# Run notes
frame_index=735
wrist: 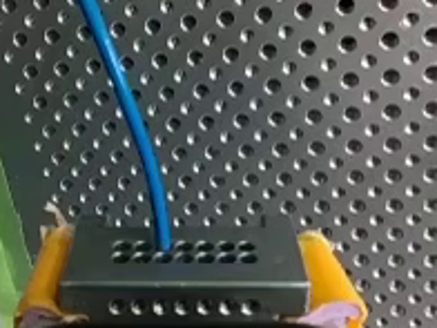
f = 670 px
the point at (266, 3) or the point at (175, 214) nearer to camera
point at (266, 3)
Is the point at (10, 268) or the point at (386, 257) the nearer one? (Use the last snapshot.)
point at (386, 257)
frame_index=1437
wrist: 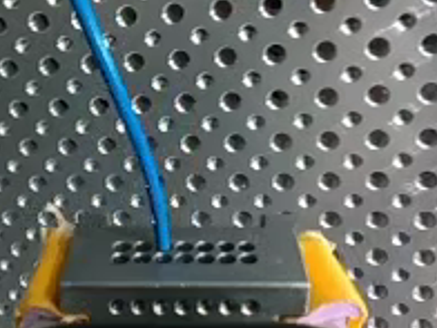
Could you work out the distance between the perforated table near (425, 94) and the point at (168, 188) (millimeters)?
121
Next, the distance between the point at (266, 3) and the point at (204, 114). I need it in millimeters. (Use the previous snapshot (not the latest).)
75
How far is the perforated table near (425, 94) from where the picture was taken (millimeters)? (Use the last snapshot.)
280
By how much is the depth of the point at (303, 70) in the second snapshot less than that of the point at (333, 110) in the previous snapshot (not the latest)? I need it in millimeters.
85
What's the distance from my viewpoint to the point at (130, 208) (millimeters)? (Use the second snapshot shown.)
327
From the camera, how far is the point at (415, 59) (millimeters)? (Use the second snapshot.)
272
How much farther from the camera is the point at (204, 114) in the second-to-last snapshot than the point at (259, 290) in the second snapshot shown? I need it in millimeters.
266
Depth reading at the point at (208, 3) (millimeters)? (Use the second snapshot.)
273
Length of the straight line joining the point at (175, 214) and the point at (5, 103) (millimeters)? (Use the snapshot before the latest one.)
126
